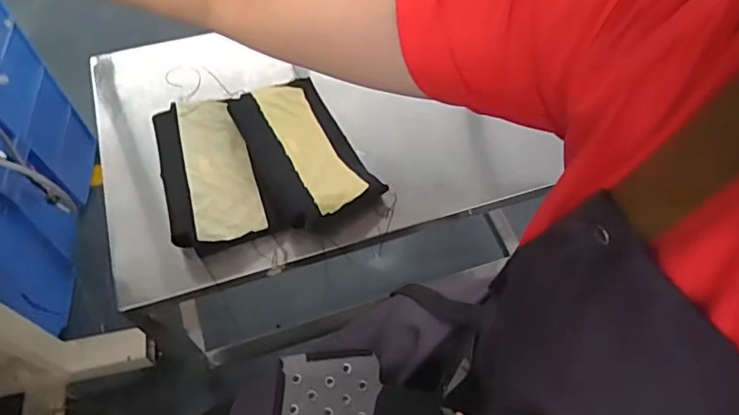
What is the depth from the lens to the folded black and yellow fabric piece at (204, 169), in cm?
73.1
